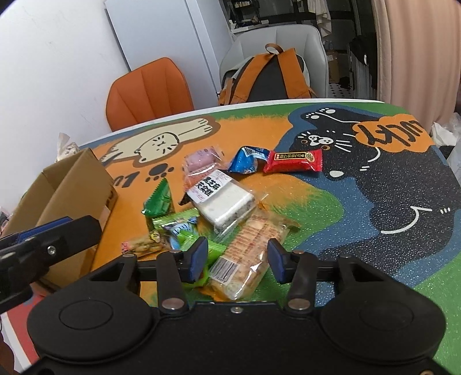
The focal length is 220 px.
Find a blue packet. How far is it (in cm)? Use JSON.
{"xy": [244, 163], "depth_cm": 26.3}
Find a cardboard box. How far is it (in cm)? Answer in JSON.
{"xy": [74, 188], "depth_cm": 22.2}
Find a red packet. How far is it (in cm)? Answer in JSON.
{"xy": [303, 160], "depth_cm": 24.4}
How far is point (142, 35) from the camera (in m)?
0.870
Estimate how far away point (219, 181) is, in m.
0.236
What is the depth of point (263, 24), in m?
1.959
